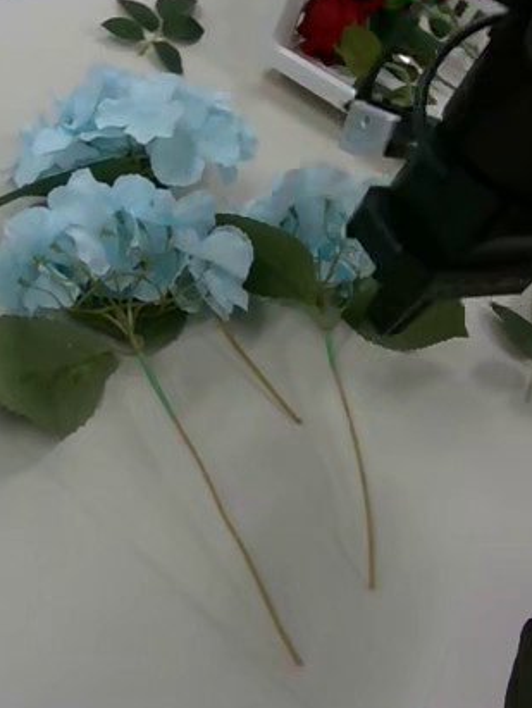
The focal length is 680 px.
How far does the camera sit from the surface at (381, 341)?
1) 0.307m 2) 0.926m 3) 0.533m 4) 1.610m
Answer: 3)
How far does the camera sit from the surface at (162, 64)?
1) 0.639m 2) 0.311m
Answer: 1)
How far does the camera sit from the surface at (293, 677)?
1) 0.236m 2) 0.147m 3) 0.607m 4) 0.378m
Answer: 4)
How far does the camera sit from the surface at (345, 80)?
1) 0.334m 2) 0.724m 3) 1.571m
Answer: 2)
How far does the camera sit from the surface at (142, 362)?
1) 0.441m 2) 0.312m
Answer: 1)
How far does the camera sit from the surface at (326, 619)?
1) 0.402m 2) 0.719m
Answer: 1)
